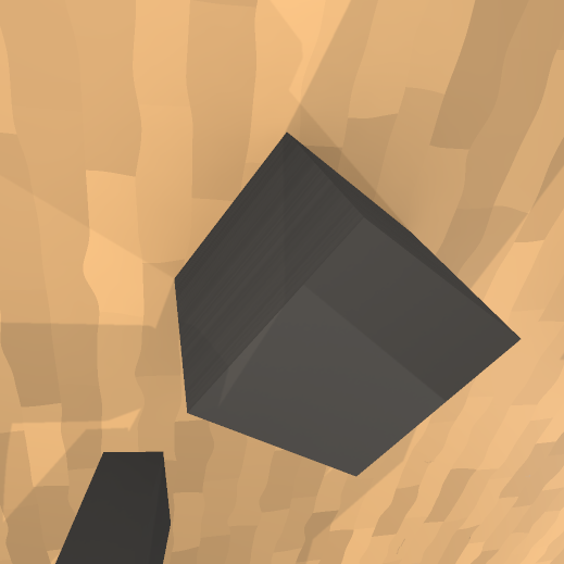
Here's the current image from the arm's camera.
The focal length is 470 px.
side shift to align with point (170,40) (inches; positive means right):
-2
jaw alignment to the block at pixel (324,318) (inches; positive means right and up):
[-1, +2]
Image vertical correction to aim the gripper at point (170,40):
up
